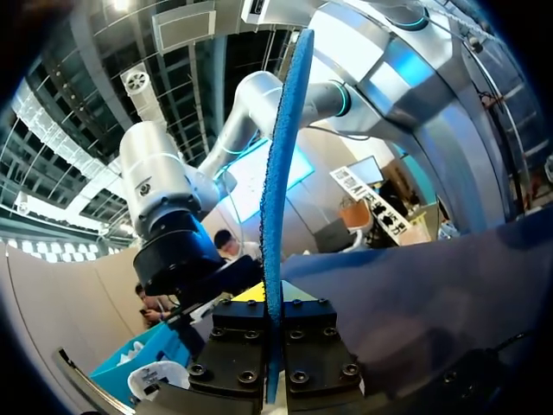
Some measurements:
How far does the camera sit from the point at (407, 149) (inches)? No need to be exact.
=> Approx. 19 in
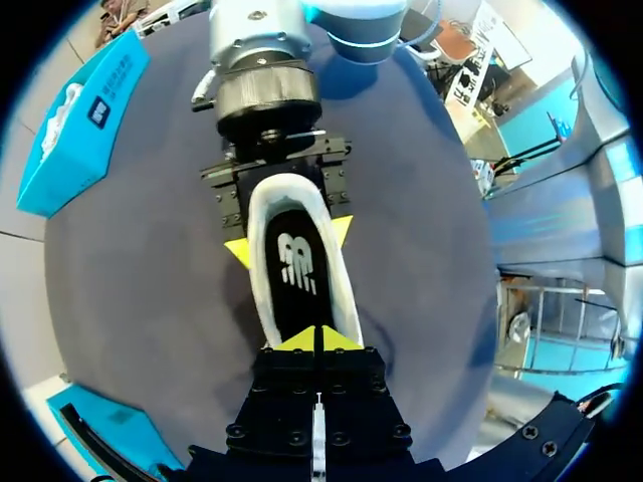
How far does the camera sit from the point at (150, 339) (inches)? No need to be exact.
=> Approx. 8 in
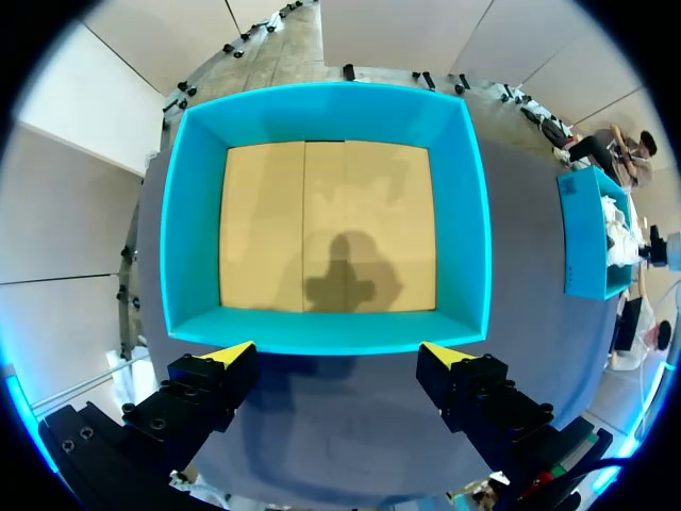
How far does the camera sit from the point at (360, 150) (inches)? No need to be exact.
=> Approx. 13 in
